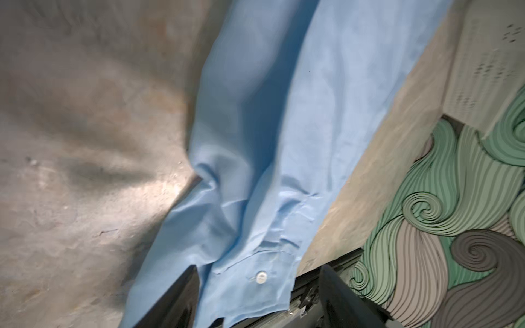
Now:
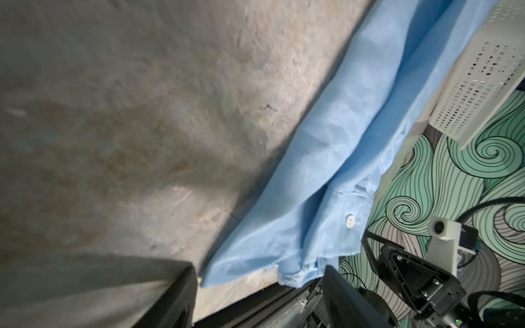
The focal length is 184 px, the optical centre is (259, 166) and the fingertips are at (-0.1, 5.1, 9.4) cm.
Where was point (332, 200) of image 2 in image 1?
[212, 280]
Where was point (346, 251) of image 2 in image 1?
[254, 306]
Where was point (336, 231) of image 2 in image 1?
[238, 292]
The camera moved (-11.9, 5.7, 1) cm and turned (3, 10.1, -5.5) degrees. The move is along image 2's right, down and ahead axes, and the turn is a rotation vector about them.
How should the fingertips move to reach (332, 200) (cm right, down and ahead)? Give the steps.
Same point in image 1: (212, 280)
Lens distortion: small
Without the rotation = (212, 280) rotated by (-3, -10.1, 5.5) degrees = (160, 295)
Shift in x = 160 - 332 = -172 px
Pixels from centre = 160 - 259 = -99 px
Depth = (focal length × move right - pixels from centre × move ahead) / shift = (184 × (-11.9) - (-99) × 1) / (-172) = (-2189.6 - (-99)) / (-172) = -2090.6 / (-172) = 12.2 cm
Right of the camera ≈ 4.9 cm
Down from the camera ≈ 2.1 cm
Offset = (right, down, depth) - fingertips = (4.9, 2.1, 12.2) - (-0.1, 5.1, 9.4) = (5.0, -3.0, 2.8) cm
Is that point where the fingertips would close? no
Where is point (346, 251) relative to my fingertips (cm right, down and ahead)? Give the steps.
Same point in image 1: (254, 306)
Lens distortion: small
Without the rotation = (254, 306) rotated by (-3, -10.1, 5.5) degrees = (205, 323)
Shift in x = 205 - 346 = -141 px
Pixels from centre = 205 - 259 = -54 px
Depth = (focal length × move right - pixels from centre × move ahead) / shift = (184 × (-11.9) - (-54) × 1) / (-141) = (-2189.6 - (-54)) / (-141) = -2135.6 / (-141) = 15.1 cm
Right of the camera ≈ 7.2 cm
Down from the camera ≈ 6.5 cm
Offset = (right, down, depth) - fingertips = (7.2, 6.5, 15.1) - (-0.1, 5.1, 9.4) = (7.3, 1.4, 5.7) cm
Is that point where the fingertips would close? no
